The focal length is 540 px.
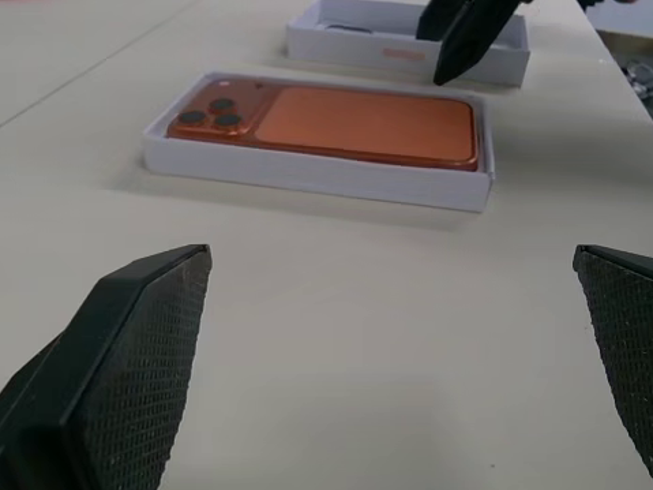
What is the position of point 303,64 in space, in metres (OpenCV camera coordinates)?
(-0.018, -0.138, 0.405)

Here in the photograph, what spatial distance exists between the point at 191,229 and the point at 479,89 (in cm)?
23.7

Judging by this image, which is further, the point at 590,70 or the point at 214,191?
the point at 590,70

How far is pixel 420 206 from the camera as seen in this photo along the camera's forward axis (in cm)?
26.0

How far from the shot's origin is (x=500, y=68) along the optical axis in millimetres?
377

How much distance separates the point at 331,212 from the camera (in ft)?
0.839

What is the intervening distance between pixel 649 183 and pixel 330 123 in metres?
0.175

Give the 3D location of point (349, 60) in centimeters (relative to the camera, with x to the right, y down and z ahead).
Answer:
(1.8, -14.1, 40.2)

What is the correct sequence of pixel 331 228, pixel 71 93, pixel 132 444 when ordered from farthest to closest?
1. pixel 71 93
2. pixel 331 228
3. pixel 132 444

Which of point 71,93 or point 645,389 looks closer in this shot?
point 645,389

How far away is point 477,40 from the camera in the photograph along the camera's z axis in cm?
32.5

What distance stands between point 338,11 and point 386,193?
26.5cm

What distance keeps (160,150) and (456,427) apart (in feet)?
0.633

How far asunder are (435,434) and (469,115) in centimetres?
19.0

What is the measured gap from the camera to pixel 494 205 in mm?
261

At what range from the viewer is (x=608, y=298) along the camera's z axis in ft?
0.294

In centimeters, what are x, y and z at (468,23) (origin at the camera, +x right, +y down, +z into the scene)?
(8.8, -13.7, 32.1)

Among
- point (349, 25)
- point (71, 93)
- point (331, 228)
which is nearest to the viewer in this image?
point (331, 228)

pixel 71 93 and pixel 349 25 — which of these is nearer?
pixel 71 93

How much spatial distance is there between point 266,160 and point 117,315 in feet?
0.651

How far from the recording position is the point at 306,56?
40.9 cm

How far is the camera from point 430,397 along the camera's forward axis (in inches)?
6.83

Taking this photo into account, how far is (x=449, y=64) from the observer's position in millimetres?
341
